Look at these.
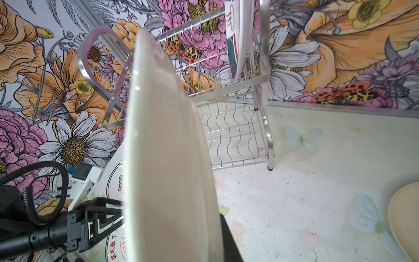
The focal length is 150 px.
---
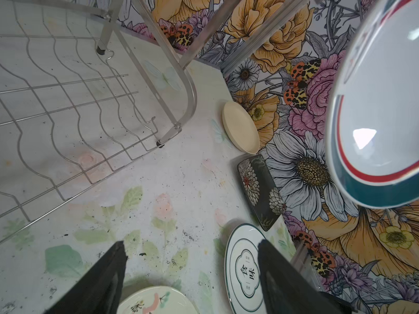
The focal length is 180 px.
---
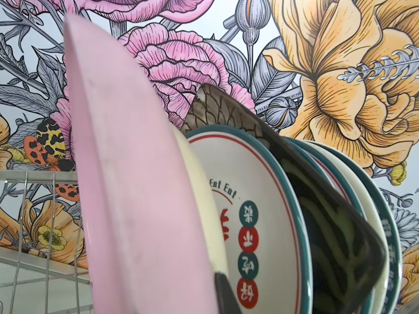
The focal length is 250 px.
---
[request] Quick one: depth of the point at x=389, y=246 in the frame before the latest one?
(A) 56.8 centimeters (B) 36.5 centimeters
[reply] (A)
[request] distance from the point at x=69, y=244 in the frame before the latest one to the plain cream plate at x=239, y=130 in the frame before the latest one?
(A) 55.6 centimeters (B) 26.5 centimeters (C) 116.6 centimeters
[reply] (A)
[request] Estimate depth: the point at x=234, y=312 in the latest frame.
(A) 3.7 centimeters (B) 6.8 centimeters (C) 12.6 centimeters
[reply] (B)
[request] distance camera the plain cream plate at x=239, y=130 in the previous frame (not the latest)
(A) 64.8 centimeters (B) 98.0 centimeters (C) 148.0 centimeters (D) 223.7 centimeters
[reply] (A)
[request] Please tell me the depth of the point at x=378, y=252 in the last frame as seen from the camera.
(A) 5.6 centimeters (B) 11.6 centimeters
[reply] (B)
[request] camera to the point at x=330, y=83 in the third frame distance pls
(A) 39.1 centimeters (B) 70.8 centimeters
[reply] (A)
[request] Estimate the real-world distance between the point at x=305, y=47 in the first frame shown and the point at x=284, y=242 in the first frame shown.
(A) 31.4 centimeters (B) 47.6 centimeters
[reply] (B)
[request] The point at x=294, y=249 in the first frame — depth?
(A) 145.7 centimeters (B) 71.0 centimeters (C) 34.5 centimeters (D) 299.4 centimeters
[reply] (C)
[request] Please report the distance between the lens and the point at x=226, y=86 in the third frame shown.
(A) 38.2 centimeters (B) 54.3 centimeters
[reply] (A)
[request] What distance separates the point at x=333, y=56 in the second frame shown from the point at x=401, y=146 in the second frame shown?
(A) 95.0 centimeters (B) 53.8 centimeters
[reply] (B)
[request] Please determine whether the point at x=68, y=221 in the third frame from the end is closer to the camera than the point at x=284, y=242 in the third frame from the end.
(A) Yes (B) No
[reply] (A)
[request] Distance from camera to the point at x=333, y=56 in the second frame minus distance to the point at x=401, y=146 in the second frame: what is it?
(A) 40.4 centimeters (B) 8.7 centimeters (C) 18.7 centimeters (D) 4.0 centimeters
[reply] (A)
